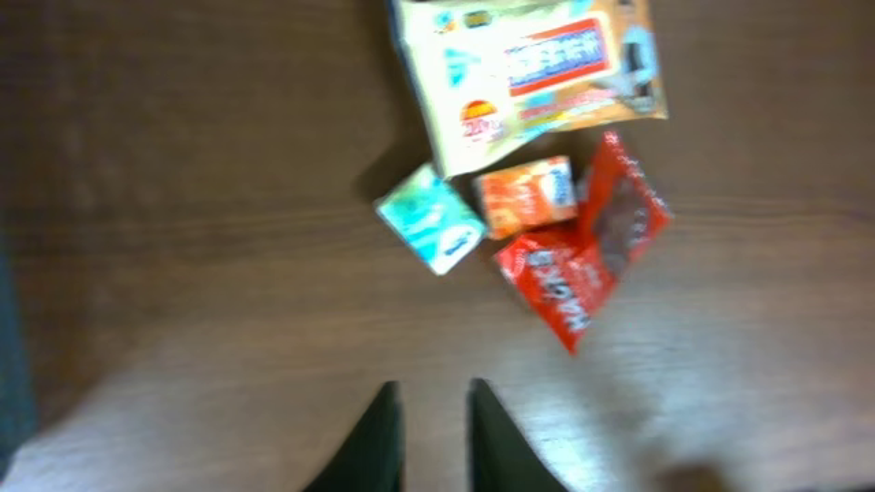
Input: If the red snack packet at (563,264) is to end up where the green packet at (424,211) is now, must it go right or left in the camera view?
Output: Left.
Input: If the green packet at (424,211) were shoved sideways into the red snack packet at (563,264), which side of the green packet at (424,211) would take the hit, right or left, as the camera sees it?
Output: Right.
